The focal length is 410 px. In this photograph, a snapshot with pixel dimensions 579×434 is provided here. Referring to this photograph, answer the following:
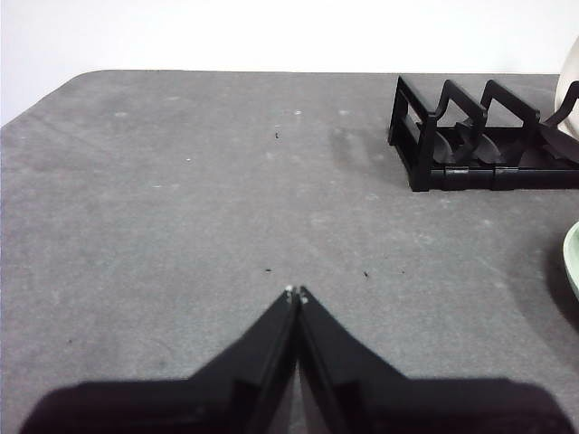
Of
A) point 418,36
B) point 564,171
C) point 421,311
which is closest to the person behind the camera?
point 421,311

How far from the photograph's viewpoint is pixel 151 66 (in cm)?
72.9

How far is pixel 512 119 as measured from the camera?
56.1cm

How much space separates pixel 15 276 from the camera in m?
0.30

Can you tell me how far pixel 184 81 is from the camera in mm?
677

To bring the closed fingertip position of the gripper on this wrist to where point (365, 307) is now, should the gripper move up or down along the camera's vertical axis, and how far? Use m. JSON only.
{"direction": "down", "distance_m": 0.034}

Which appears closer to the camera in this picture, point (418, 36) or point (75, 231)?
point (75, 231)

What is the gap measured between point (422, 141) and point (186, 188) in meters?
0.23

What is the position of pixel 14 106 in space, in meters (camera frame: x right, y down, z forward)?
(-0.512, -0.203, 0.747)

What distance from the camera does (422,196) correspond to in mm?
394

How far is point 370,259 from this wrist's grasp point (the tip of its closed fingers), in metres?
0.19

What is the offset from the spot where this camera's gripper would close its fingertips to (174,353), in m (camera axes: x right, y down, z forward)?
(-0.072, 0.054, 0.112)

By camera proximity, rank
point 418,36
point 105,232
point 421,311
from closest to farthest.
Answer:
point 421,311 < point 105,232 < point 418,36

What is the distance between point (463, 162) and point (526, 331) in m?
0.19

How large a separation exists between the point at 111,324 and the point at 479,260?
0.875ft

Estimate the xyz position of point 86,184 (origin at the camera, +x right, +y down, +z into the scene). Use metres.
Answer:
(-0.204, -0.032, 0.403)

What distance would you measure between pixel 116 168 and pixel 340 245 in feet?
0.84

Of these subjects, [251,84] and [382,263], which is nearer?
[382,263]

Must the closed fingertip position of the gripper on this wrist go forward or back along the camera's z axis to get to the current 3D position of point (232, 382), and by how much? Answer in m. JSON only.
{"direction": "back", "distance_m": 0.076}

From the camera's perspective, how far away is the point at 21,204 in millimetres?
372

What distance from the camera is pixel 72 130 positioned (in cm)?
50.7

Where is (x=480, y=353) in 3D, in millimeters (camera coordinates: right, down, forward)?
(111, 82, 249)

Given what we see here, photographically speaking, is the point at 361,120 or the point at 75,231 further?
the point at 361,120

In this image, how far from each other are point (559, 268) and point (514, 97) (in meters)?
0.18

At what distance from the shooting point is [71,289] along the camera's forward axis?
0.29 meters

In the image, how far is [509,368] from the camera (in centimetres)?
24.0

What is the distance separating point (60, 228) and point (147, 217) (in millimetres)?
69
